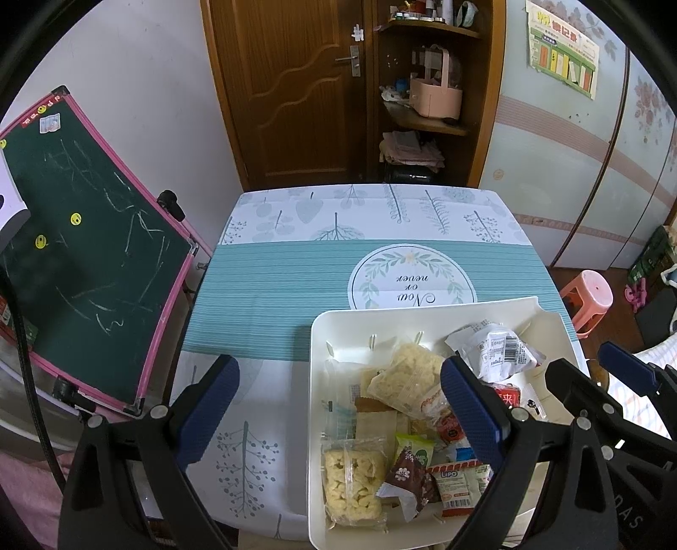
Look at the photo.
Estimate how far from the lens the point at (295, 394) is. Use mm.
303

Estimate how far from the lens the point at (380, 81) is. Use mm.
1061

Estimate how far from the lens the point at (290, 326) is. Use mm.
364

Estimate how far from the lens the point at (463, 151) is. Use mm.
859

